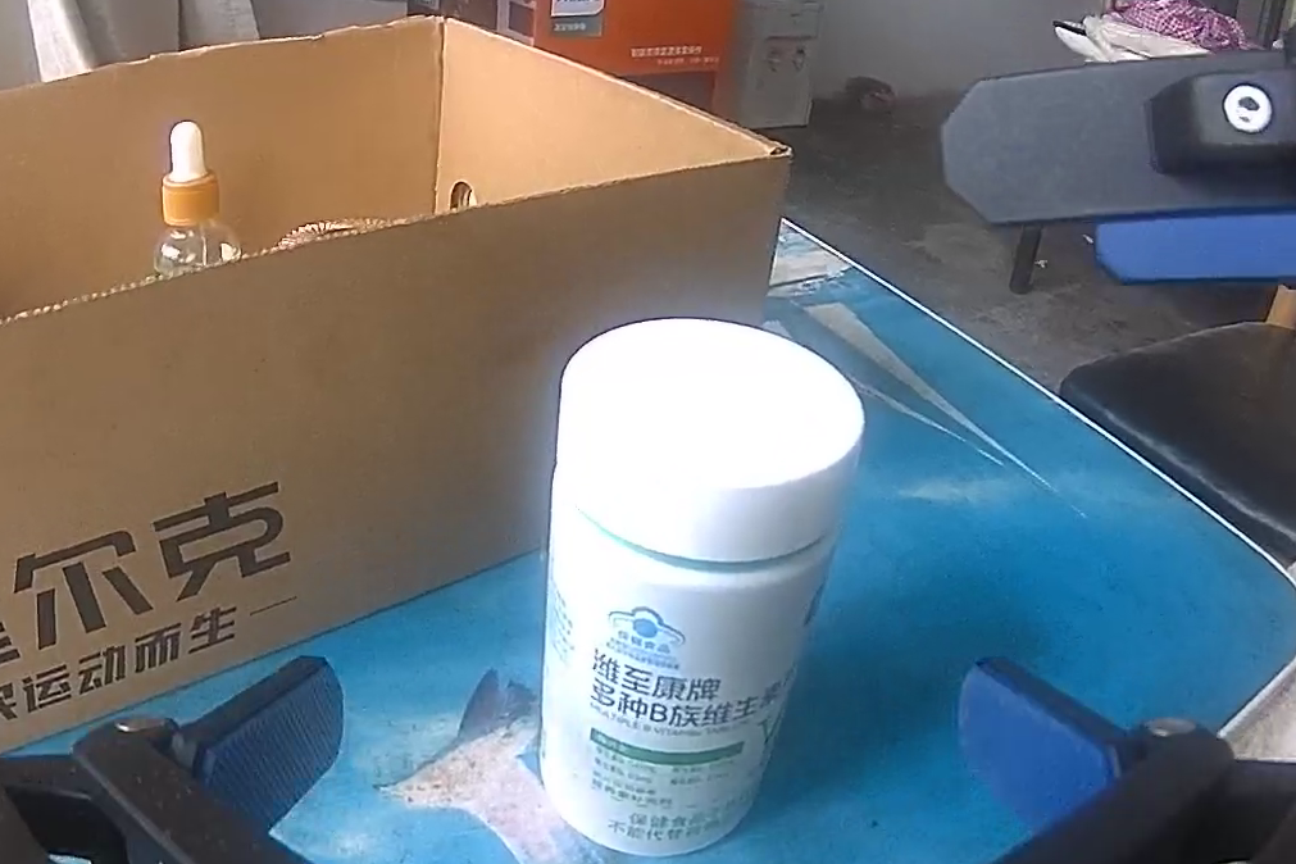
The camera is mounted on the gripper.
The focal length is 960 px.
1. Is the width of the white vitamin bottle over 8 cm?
No
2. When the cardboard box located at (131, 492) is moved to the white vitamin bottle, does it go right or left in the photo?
Right
